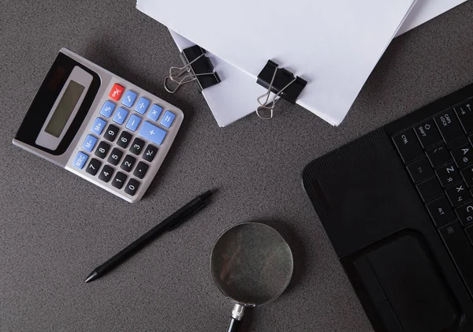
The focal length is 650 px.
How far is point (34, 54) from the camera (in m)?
0.598
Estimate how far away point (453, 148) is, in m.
0.555
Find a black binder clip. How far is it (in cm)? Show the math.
Location: (277, 87)
Opposite edges: (258, 116), (288, 71)
Size in the image = sqrt((288 - 258)**2 + (116 - 71)**2) = 54 px
Real size ~ 4.7 cm
Depth = focal length * real size / size in the image = 650 * 4.7 / 54 = 56.6 cm
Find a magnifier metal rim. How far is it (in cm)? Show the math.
Location: (282, 288)
Opposite edges: (233, 225), (269, 302)
Size in the image = sqrt((269 - 233)**2 + (302 - 225)**2) = 85 px
Real size ~ 7.6 cm
Depth = focal length * real size / size in the image = 650 * 7.6 / 85 = 58.1 cm
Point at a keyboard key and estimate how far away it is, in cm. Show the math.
Location: (450, 128)
Opposite edges: (442, 112), (457, 144)
Size in the image = sqrt((457 - 442)**2 + (144 - 112)**2) = 35 px
Real size ~ 3.0 cm
Depth = focal length * real size / size in the image = 650 * 3.0 / 35 = 55.7 cm
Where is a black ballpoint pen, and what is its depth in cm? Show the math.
Location: (151, 236)
Opposite edges: (85, 281), (211, 193)
Size in the image = sqrt((211 - 85)**2 + (281 - 193)**2) = 154 px
Real size ~ 14.0 cm
Depth = focal length * real size / size in the image = 650 * 14.0 / 154 = 59.1 cm
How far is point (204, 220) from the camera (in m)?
0.598
